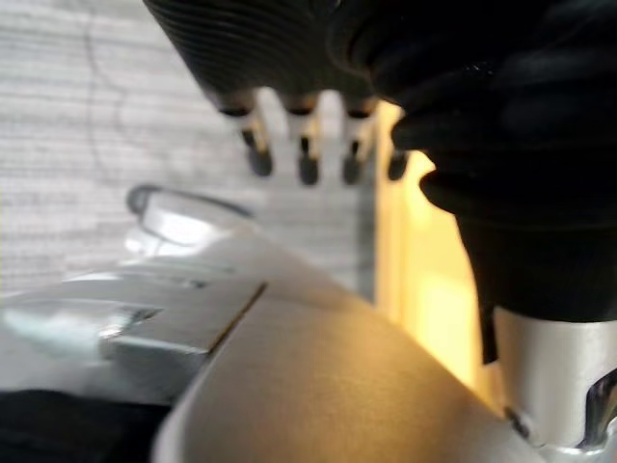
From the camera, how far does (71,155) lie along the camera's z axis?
43.1 cm

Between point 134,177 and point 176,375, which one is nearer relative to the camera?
point 176,375

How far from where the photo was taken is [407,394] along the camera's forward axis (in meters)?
0.061

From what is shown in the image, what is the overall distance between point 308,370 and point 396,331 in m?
0.033

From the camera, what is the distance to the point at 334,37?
2.49 inches

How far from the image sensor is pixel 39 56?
409 mm

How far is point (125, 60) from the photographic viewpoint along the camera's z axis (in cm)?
44.6

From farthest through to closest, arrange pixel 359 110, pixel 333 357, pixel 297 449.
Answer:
pixel 359 110, pixel 333 357, pixel 297 449

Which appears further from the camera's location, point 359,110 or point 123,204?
point 123,204

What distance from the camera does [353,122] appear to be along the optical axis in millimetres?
133

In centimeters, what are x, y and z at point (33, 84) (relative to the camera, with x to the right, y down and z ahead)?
(-40.4, -22.2, 40.9)

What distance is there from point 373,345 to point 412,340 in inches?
0.58

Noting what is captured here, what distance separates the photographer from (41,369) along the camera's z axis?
6.3 cm

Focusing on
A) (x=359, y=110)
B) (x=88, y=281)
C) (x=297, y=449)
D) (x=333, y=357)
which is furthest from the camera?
(x=359, y=110)

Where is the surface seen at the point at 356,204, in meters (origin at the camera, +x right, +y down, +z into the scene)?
(0.080, -0.072, 0.590)

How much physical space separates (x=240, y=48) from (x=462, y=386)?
0.097m

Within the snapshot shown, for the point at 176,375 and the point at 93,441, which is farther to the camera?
the point at 176,375

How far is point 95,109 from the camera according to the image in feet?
1.435

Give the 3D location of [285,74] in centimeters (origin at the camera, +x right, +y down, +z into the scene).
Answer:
(-0.9, -4.9, 8.6)

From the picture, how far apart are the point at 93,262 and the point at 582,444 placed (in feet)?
1.807

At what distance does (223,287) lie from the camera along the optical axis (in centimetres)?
11.6

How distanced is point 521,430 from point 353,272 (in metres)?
0.536
